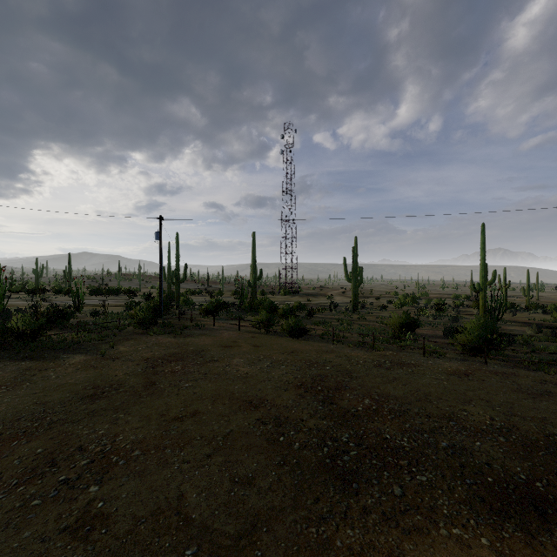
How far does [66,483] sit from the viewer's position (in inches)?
198

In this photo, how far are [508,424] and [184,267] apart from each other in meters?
31.0

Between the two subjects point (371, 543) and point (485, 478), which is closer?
point (371, 543)

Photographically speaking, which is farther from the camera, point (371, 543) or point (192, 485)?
point (192, 485)

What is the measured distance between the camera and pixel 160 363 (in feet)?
40.8

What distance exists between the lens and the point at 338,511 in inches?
174

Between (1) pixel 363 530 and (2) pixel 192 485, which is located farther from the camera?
(2) pixel 192 485

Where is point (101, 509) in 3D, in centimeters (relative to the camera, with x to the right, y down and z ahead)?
(-284, 371, 447)

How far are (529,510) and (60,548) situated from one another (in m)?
7.04

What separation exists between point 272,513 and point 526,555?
3.48 m

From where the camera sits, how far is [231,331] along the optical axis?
20797 mm

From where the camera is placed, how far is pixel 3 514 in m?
4.36

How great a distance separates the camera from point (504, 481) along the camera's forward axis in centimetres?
511

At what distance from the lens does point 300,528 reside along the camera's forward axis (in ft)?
13.5

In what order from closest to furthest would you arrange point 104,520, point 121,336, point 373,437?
point 104,520, point 373,437, point 121,336

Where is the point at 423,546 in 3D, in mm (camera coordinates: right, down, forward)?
(2013, 3718, 3869)

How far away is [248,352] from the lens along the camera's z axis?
572 inches

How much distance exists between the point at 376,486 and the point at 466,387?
6.73 meters

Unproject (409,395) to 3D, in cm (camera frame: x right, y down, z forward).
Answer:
(416, 371, 884)

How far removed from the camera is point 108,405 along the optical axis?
8211 mm

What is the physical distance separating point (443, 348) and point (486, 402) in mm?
8944

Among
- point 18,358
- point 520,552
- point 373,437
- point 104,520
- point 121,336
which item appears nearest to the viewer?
point 520,552

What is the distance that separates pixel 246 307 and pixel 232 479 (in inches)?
1005
